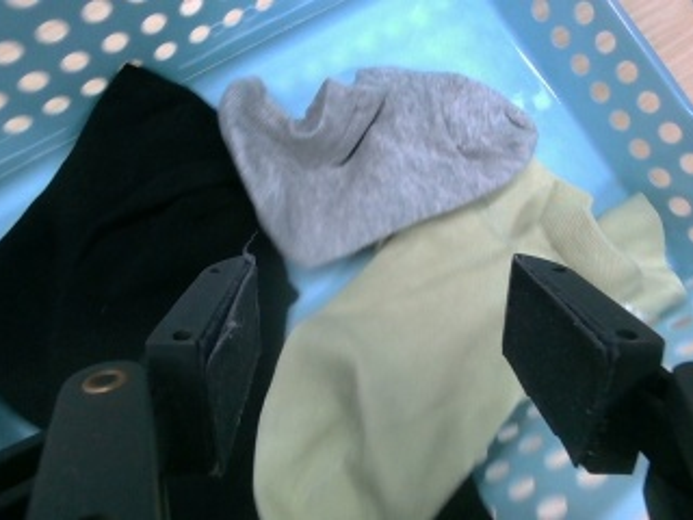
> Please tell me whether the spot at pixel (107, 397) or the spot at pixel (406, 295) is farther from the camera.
the spot at pixel (406, 295)
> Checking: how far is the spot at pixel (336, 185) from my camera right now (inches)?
7.5 in
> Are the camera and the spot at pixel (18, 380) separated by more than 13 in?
no
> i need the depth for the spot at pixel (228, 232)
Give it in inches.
6.9 in
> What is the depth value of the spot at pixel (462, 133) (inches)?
7.2 in
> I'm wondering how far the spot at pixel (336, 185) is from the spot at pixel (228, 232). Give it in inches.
1.9 in
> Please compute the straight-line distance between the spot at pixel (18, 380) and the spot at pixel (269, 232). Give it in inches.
3.9 in
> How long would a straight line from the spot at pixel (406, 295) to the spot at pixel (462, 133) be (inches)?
2.6 in
